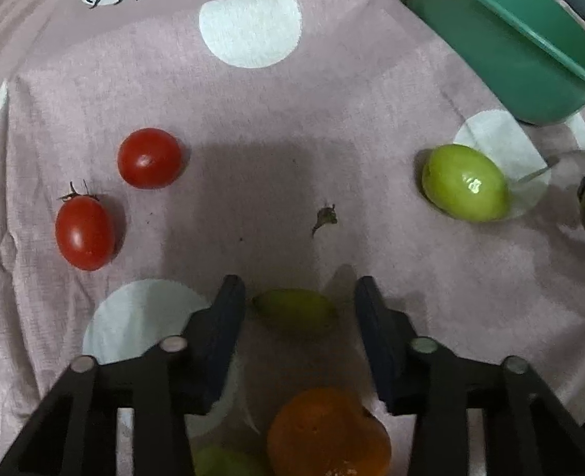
<question>Estimate depth: the spot at <46, 249>. (Unit: cm) Round it. Just the number.</question>
<answer>11</answer>
<question>hey which is further back, the spot at <160, 179> or the spot at <85, 243></question>
<answer>spot at <160, 179></answer>
<question>How much is the distance from the spot at <461, 38> to the spot at <247, 411>? (Unit: cm) Round it. Just the number.</question>
<answer>24</answer>
<question>Please identify which of the spot at <350, 157> and the spot at <247, 411> is nearest the camera.</question>
<answer>spot at <247, 411></answer>
<question>Please estimate how far the spot at <350, 157> lies from the spot at <46, 249>. (Unit: cm) Round it. Just the number.</question>
<answer>16</answer>
<question>What's the z-distance of the spot at <449, 90> from the camera? (Unit: cm) Round it. Just the number.</question>
<answer>16</answer>
